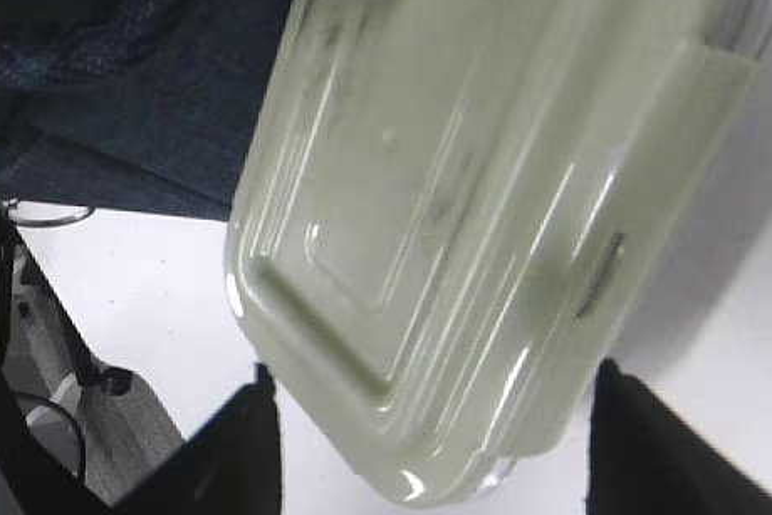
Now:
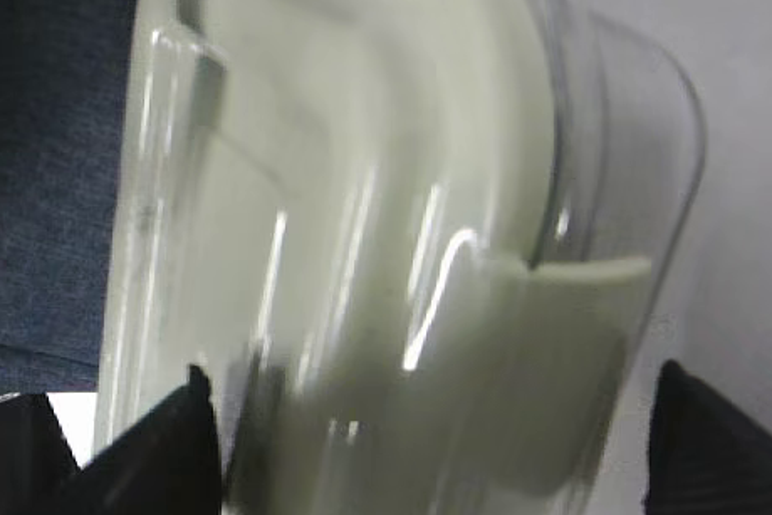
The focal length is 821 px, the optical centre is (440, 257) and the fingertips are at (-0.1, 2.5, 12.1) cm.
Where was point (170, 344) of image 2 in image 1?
[342, 137]
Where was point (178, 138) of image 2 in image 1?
out of view
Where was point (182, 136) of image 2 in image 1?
out of view
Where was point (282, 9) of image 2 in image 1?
out of view
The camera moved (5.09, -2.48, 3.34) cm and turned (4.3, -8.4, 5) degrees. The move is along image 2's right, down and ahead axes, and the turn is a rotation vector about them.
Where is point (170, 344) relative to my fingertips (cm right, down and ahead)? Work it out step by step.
Same point in image 1: (342, 137)
Lens distortion: small
Corrected for the turn = (342, 137) rotated by (-4.3, 8.4, -5) degrees = (456, 204)
Shift in x = 456 - 170 = 286 px
Pixels from centre = 456 - 440 = 16 px
Depth = (focal length * move right - pixels from centre * move ahead) / shift = (821 * 5.09 - 16 * 3.34) / 286 = (4178.89 - 53.44) / 286 = 4125.45 / 286 = 14.4 cm
Right of the camera = (x - centre x) * depth / focal length = (170 - 440) * 14.4 / 821 = -4.7 cm
Down from the camera = (y - centre y) * depth / focal length = (344 - 257) * 14.4 / 821 = 1.5 cm
From the fingertips = (right, down, depth) - fingertips = (-4.7, 1.5, 14.4) - (-0.1, 2.5, 12.1) = (-4.6, -1.0, 2.3) cm
If I closed now, would that point be between the fingertips? no
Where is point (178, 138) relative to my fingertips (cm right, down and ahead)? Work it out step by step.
Same point in image 1: out of view, so can't triangulate
Depth by eye ≈ 12.9 cm
Right of the camera = (x - centre x) * depth / focal length = (178 - 440) * 12.9 / 821 = -4.1 cm
Down from the camera = (y - centre y) * depth / focal length = (138 - 257) * 12.9 / 821 = -1.9 cm
From the fingertips = (right, down, depth) - fingertips = (-4.1, -1.9, 12.9) - (-0.1, 2.5, 12.1) = (-4.0, -4.4, 0.8) cm
If I closed now, would that point be between the fingertips? no
